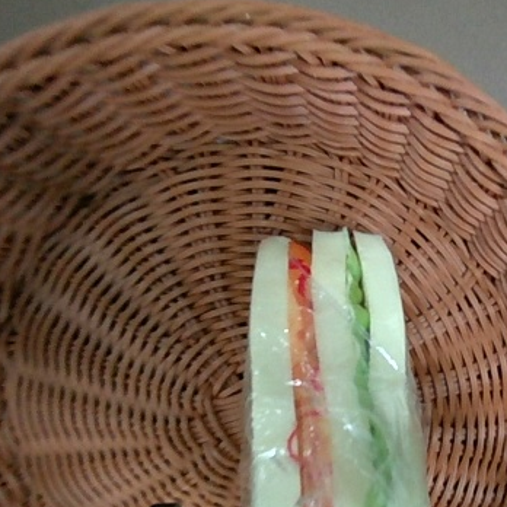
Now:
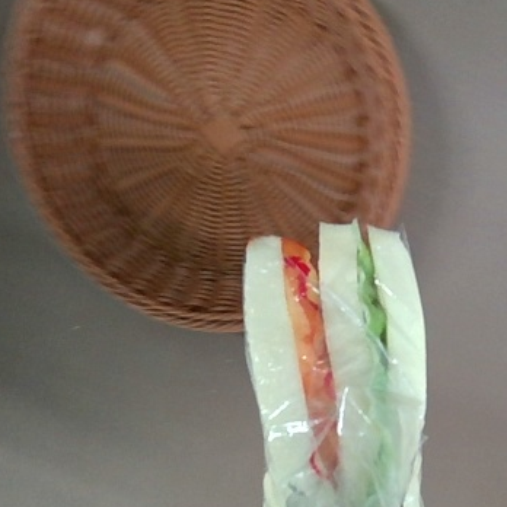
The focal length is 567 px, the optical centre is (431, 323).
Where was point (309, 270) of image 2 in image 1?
moved
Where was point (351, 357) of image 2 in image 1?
moved
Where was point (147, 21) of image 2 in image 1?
[175, 187]
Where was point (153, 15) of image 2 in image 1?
[190, 181]
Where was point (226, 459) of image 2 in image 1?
out of view
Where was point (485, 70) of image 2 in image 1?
out of view
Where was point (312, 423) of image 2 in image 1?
moved
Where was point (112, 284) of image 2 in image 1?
out of view
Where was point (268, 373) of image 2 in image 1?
moved
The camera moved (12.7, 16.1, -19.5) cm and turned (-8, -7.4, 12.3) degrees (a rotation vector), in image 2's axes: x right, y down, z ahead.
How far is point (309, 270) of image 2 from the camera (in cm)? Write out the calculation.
In image 1: it moved, so can't triangulate
Estimated depth: about 16.1 cm
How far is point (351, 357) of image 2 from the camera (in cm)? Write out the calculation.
In image 1: it moved, so can't triangulate
Estimated depth: about 14.2 cm
